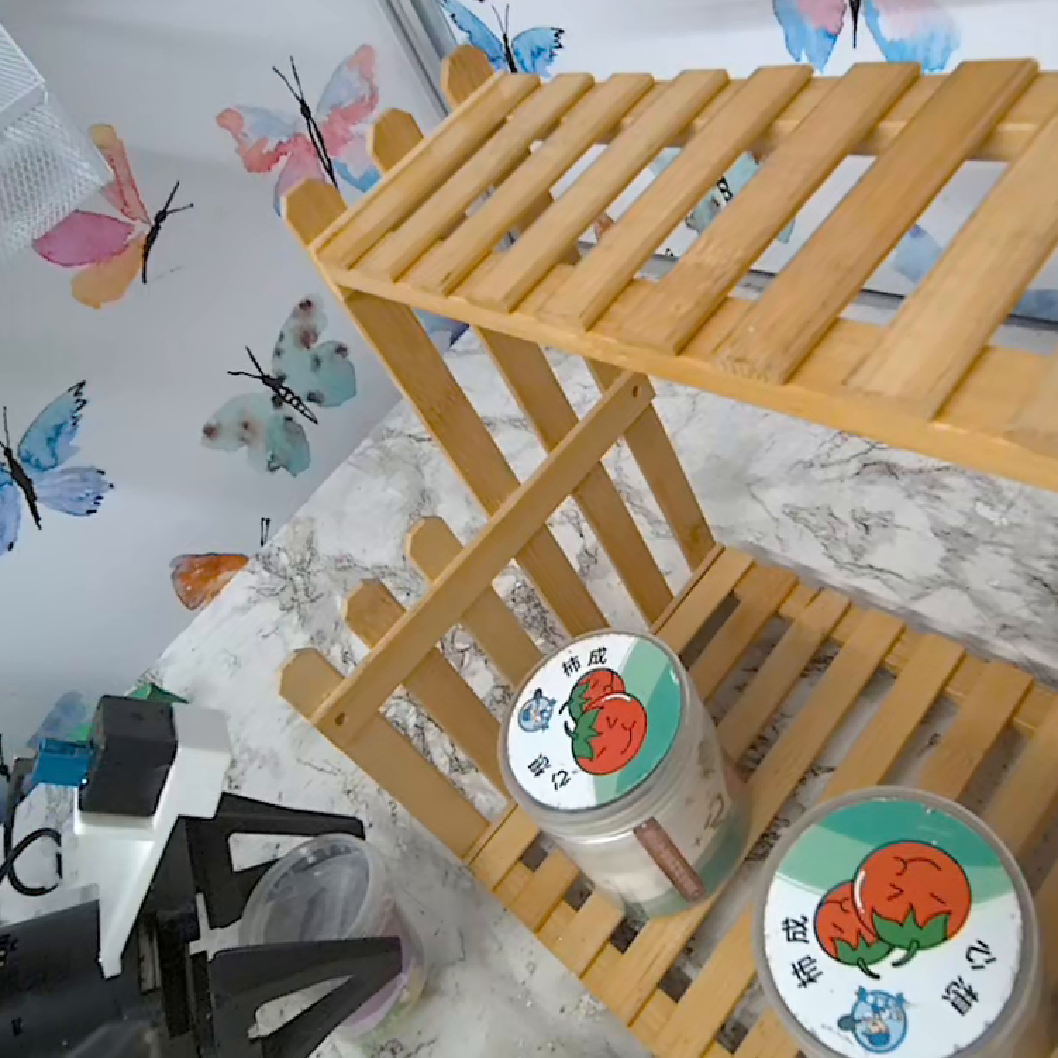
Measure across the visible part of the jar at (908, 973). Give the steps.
Physical span ≈ 7.7 cm
Opposite edges: (758, 973), (1036, 973)
Span in the image = 1036 − 758 = 278 px
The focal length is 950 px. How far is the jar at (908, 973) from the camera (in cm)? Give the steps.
Depth = focal length × physical span ÷ span in the image = 950 × 7.7 ÷ 278 = 26.3 cm
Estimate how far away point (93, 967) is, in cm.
34.7
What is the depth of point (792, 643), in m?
0.468
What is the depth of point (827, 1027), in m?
0.273
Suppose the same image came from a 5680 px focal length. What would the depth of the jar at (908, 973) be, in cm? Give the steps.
Depth = focal length × physical span ÷ span in the image = 5680 × 7.7 ÷ 278 = 157.3 cm
